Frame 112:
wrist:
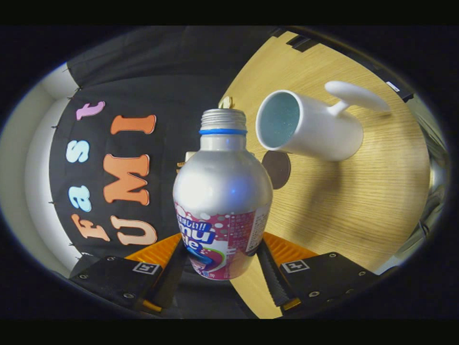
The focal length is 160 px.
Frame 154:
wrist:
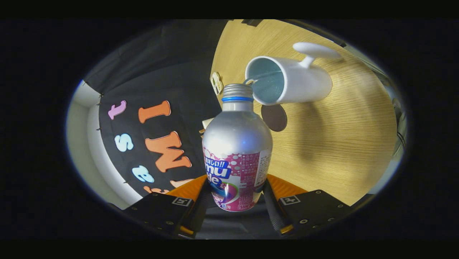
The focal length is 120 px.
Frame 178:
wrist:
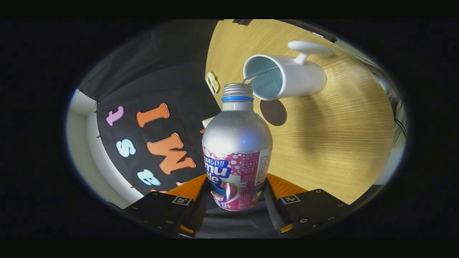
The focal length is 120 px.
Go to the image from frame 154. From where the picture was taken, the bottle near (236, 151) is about 85 millimeters away.
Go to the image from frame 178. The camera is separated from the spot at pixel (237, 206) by 108 millimeters.
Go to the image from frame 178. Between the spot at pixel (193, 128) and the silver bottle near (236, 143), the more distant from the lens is the spot at pixel (193, 128).
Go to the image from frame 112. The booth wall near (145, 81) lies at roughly 600 millimeters from the camera.
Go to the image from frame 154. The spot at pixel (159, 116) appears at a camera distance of 623 millimeters.
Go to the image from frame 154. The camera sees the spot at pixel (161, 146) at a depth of 649 millimeters.
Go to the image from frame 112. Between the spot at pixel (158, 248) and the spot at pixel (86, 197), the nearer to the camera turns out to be the spot at pixel (158, 248).
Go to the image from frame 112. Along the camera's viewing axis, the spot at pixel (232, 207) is 84 millimeters out.
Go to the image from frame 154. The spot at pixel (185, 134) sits 686 millimeters from the camera.
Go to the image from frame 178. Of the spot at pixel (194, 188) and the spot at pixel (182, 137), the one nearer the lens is the spot at pixel (194, 188).
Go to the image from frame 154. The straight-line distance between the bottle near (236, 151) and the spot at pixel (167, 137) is 695 millimeters.
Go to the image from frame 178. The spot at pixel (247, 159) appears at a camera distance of 87 millimeters.
